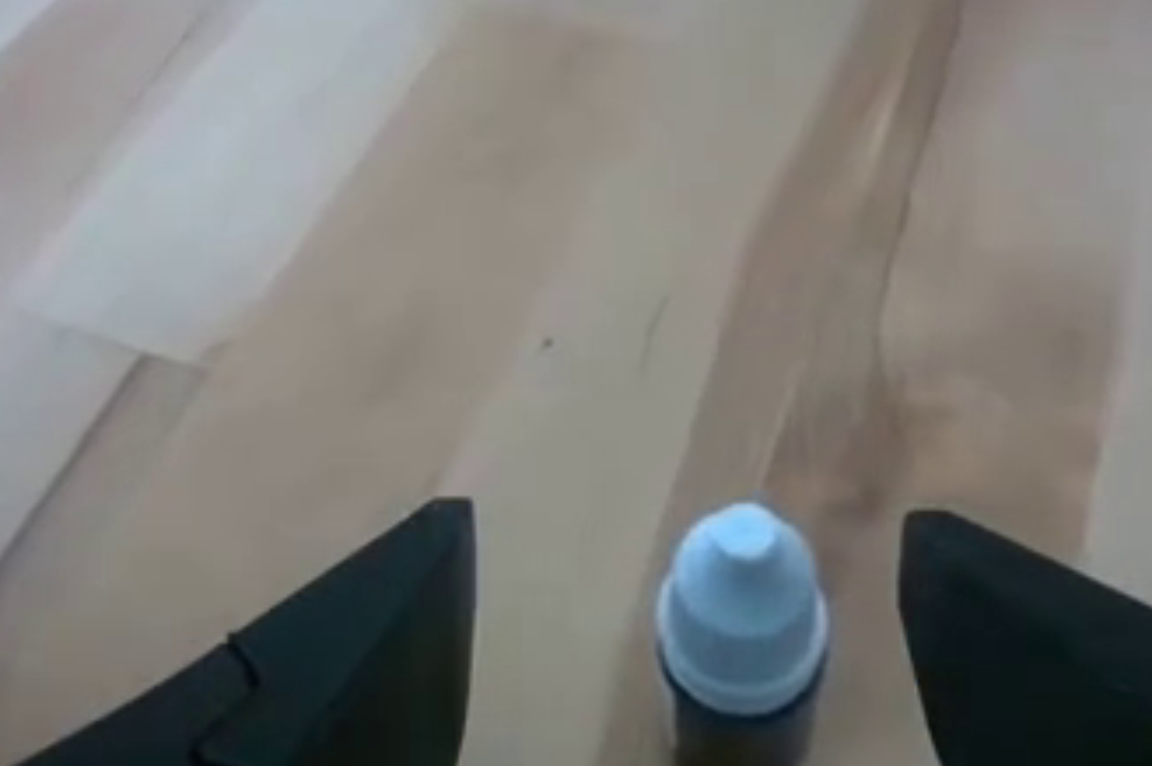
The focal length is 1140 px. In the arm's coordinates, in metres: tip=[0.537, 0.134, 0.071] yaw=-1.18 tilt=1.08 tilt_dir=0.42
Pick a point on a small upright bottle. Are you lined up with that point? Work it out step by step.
Small upright bottle: at (737, 641)
Where the gripper would land if lowered straight down: (692, 563)
Offset right in the picture: about 0.004 m
Offset up in the picture: about -0.006 m
Picture right, in the arm's axes = (cos(yaw), sin(yaw)) = (cos(-1.18), sin(-1.18)) = (0.381, -0.925)
Picture up, in the arm's axes = (-sin(yaw), cos(yaw)) = (0.925, 0.381)
Move = offset right * picture right + offset up * picture up = 0.004 * (0.381, -0.925) + (-0.006) * (0.925, 0.381) = (-0.004, -0.006) m
Target = tip + move = (0.537, 0.134) + (-0.004, -0.006) = (0.533, 0.128) m
Distance to move = sqrt((-0.004)^2 + (-0.006)^2) = 0.007 m
Lined up (within 0.02 m)? 0.007 < 0.02, so yes
